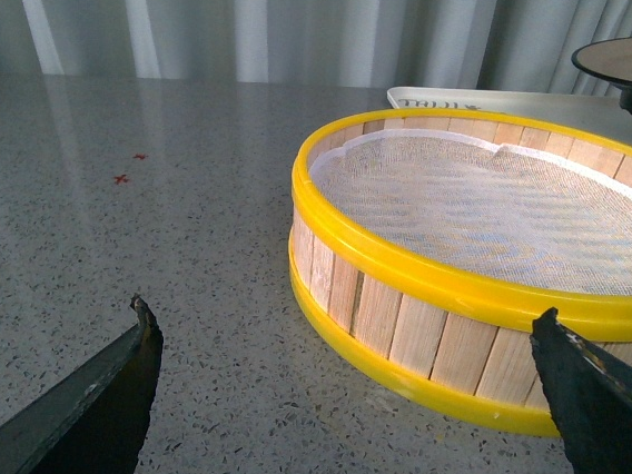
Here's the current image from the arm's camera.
Q1. How far from the camera would you say pixel column 462, row 15 is? Measure in meters. Tell me briefly.
A1. Close to 0.616 meters.

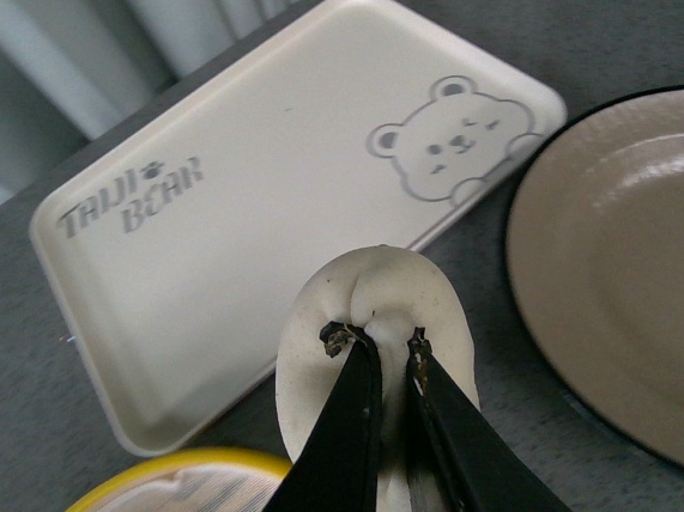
Q2. How far from the camera would you say pixel column 271, row 290 is? Measure in meters. Tell me briefly.
A2. Close to 0.334 meters.

